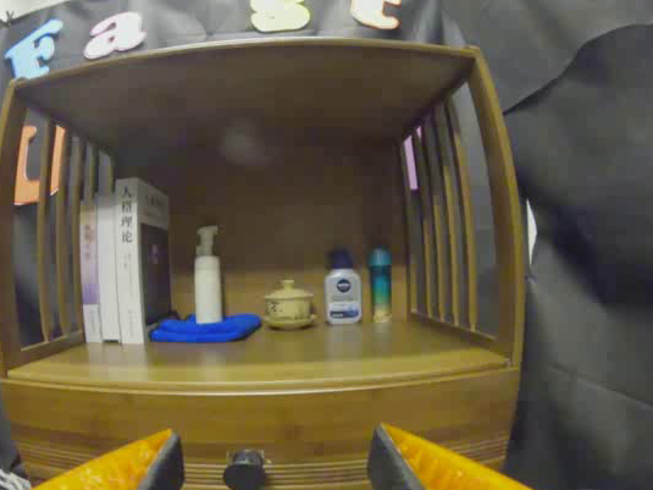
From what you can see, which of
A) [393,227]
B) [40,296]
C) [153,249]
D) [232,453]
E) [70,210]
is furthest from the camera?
[393,227]

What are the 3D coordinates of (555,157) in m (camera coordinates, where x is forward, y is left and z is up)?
(0.800, -0.554, 0.250)

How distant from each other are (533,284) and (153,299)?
849mm

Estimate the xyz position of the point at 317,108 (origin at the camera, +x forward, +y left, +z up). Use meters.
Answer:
(0.526, 0.007, 0.222)

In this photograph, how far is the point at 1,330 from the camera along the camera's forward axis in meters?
0.299

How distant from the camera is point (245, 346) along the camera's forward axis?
487 mm

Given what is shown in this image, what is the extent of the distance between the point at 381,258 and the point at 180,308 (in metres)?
0.364

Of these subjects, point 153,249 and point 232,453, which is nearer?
point 232,453

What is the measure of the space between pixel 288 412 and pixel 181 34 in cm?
122.2

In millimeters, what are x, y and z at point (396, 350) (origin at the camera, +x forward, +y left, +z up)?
(436, -83, -137)

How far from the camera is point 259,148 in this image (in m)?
0.685

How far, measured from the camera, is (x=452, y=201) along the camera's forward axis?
0.494 metres

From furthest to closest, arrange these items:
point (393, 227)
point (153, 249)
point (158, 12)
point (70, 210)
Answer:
point (158, 12), point (393, 227), point (153, 249), point (70, 210)

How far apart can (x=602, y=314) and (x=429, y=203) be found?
1.727 ft

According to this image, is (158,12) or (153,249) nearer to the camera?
(153,249)

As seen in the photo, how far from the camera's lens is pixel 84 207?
49.7 centimetres

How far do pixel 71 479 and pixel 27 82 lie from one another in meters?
0.466

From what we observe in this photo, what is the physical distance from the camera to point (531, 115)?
33.67 inches

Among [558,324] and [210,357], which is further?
[558,324]

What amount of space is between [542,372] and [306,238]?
2.241 ft

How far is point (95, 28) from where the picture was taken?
975mm

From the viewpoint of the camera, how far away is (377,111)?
1.784ft

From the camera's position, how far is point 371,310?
2.205 feet
